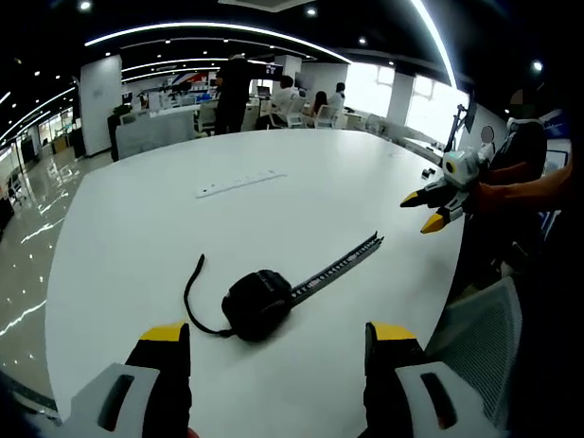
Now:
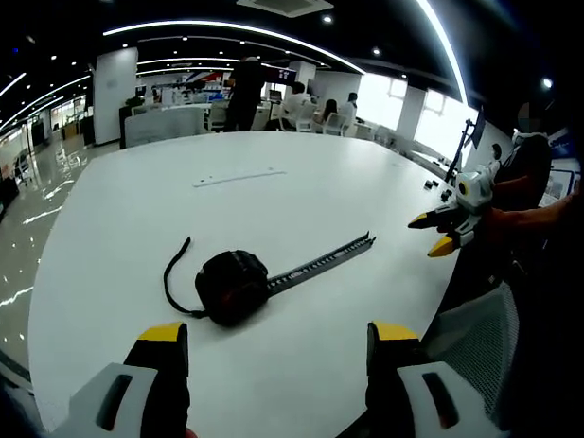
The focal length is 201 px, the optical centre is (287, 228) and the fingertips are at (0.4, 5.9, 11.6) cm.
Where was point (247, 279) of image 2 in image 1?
[273, 298]
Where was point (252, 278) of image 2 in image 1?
[278, 297]
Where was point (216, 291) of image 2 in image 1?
[242, 311]
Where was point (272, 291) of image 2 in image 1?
[293, 303]
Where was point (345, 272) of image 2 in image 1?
[358, 276]
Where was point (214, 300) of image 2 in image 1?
[240, 318]
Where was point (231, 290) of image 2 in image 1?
[257, 309]
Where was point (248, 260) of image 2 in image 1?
[273, 280]
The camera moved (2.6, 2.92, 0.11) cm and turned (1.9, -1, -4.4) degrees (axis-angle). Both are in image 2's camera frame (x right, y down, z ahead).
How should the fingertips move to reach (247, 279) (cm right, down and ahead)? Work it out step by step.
Same point in image 1: (273, 298)
Lens distortion: too large to triangulate
Depth by eye ≈ 20.4 cm
Right of the camera ≈ -4.2 cm
Down from the camera ≈ 5.4 cm
From the fingertips = (right, down, depth) − fingertips = (-4.2, 5.4, 20.4) − (0.4, 5.9, 11.6) = (-4.6, -0.5, 8.8) cm
Between the fingers? no
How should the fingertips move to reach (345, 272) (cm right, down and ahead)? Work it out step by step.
Same point in image 1: (358, 276)
Lens distortion: small
With the camera's turn undone = (358, 276) rotated by (-1.9, 1, 4.4) degrees = (358, 289)
Shift in y = 289 − 272 = 17 px
Pixels from centre = 289 − 228 = 61 px
Depth = (focal length × move down − pixels from centre × move ahead) ÷ shift = (201 × 2.92 − 61 × 0.11) ÷ 17 = (586.92 − 6.71) ÷ 17 = 580.21 ÷ 17 = 34.1 cm
Right of the camera ≈ 10.3 cm
Down from the camera ≈ 7.9 cm
From the fingertips = (right, down, depth) − fingertips = (10.3, 7.9, 34.1) − (0.4, 5.9, 11.6) = (9.9, 2.0, 22.5) cm
Between the fingers? no
